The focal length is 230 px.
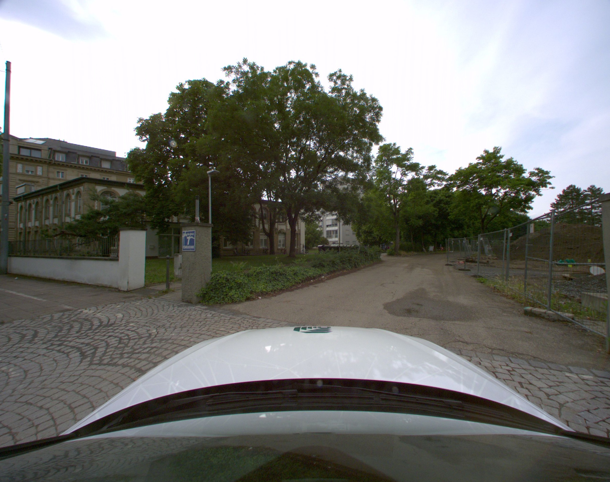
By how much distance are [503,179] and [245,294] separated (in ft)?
94.9

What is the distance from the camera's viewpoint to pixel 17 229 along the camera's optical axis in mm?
30468

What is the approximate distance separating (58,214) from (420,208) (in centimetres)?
4197

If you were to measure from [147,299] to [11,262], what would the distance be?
13108 mm

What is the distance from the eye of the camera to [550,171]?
2152cm

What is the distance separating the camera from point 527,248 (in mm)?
5577

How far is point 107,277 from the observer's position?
24.9ft

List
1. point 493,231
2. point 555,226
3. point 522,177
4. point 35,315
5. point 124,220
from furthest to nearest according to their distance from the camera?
point 522,177, point 124,220, point 493,231, point 35,315, point 555,226

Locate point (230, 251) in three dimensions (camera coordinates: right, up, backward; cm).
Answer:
(-1017, -157, -2962)

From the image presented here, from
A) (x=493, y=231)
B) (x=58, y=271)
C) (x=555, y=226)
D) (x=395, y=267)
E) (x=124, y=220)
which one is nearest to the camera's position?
(x=555, y=226)

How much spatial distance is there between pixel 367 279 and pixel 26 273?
16.3 meters

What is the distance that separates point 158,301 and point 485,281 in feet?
36.2

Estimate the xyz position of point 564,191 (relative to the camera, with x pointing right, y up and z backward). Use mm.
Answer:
(70761, 13267, -63266)

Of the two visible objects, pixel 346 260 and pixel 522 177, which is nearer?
pixel 346 260

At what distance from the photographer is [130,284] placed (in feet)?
22.7

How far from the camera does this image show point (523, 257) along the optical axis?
5860 mm

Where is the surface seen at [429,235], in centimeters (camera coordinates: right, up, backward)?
(2445, 73, -4646)

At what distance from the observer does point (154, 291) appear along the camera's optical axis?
22.5 ft

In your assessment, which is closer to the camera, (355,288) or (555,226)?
(555,226)

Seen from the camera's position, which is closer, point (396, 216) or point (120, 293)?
point (120, 293)

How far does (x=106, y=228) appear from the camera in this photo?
17.7 meters

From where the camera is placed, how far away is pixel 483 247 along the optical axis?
32.6 feet

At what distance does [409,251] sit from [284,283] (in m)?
28.8
